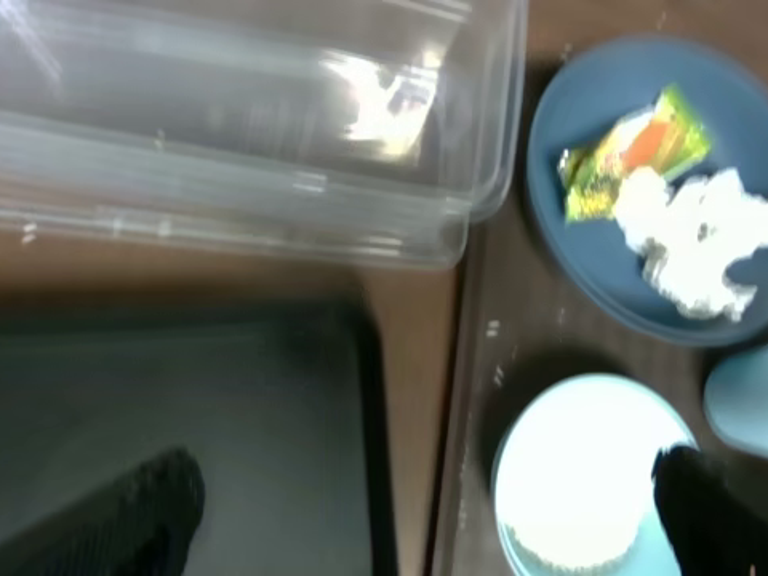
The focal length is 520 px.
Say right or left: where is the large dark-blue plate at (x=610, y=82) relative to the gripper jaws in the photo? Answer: Right
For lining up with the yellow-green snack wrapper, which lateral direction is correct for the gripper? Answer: Right
